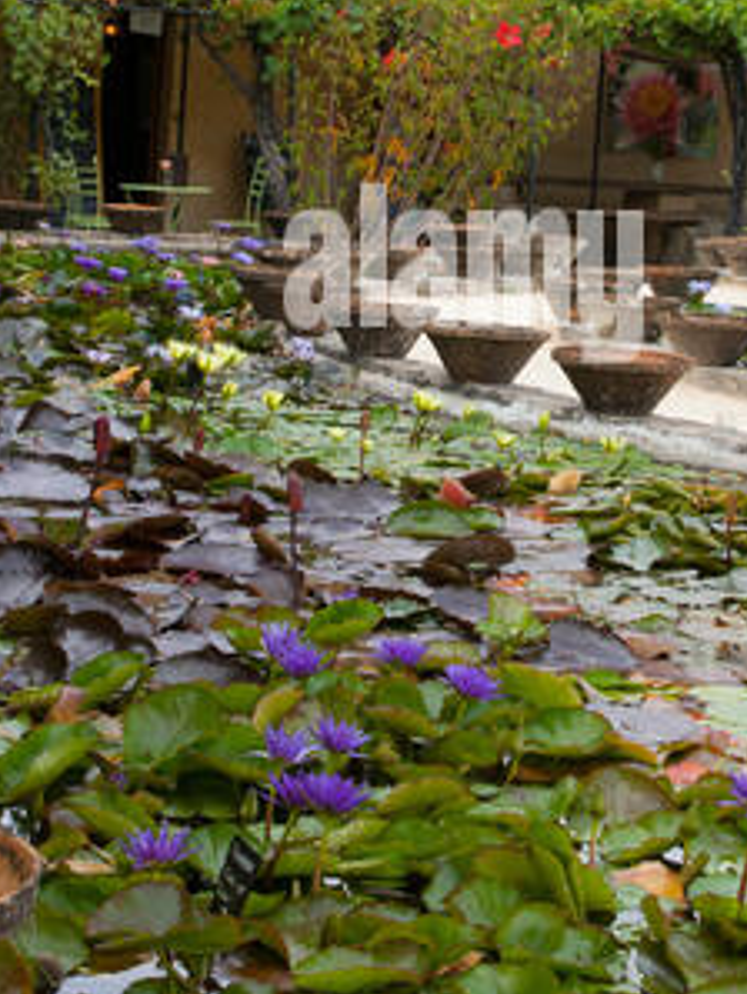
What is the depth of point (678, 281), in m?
10.234
